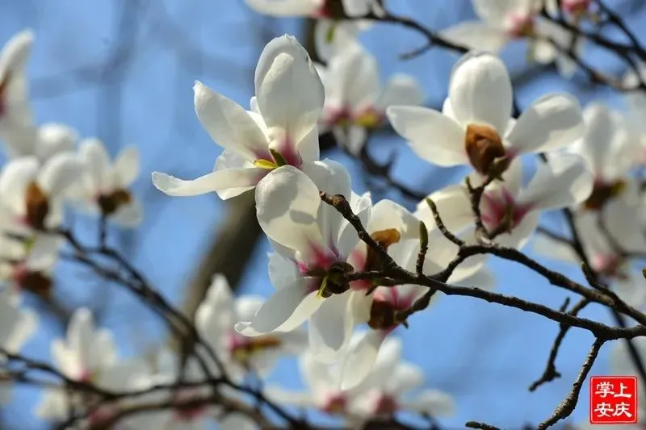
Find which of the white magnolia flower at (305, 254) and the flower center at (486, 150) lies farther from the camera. The flower center
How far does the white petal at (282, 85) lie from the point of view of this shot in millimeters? Roughly 744 mm
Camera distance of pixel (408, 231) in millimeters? Roughly 808 mm
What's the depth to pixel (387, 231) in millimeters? Roughly 801 mm
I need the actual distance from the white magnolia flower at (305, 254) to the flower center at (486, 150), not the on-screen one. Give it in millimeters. Roughly 192 mm
